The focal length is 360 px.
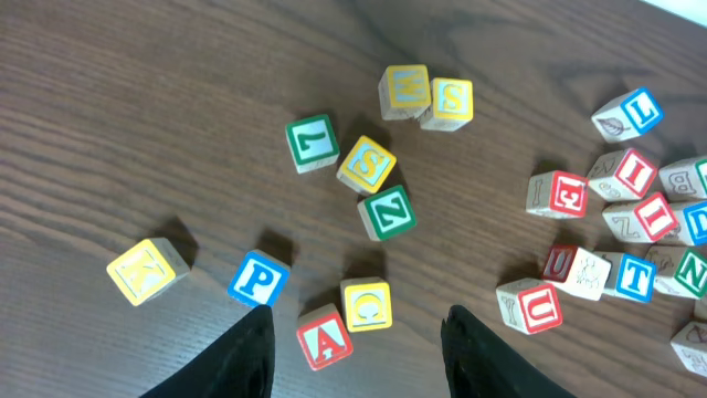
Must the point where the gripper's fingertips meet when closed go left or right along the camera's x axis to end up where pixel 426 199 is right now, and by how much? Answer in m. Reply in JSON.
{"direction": "right", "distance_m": 0.056}

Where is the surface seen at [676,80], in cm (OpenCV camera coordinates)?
(29.4, -10.9, 32.6)

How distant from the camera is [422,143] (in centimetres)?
28.4

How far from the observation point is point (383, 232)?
24.3 cm

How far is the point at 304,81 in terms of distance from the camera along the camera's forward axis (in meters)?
0.275

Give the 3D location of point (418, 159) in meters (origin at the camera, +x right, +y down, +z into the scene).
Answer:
(0.048, -0.031, 0.282)

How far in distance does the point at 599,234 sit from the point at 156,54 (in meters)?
0.379

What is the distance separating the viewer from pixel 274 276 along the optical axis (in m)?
0.229

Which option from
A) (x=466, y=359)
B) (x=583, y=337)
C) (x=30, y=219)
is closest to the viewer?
(x=466, y=359)

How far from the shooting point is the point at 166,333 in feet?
0.799

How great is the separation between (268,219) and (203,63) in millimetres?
126

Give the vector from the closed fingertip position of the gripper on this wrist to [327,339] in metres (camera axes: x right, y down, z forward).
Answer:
(-0.018, 0.057, 0.135)

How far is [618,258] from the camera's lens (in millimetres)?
270

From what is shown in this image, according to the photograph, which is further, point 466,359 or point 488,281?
point 488,281

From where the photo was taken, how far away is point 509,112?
0.298 metres

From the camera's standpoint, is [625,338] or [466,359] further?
[625,338]

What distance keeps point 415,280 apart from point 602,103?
22.8cm

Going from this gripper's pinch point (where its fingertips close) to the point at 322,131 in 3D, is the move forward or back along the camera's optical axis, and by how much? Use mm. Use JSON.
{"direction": "forward", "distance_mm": 147}

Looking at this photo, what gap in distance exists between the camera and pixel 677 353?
0.298m

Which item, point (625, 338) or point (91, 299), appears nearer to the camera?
point (91, 299)

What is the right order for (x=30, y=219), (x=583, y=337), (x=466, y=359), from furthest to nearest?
(x=583, y=337)
(x=30, y=219)
(x=466, y=359)

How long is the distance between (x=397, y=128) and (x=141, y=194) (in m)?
0.192

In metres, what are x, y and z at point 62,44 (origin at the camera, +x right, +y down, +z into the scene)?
(-0.209, -0.110, 0.252)

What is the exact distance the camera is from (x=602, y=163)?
0.296m

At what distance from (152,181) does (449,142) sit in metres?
0.223

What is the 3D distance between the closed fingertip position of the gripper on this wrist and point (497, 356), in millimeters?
39

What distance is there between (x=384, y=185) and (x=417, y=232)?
0.145 ft
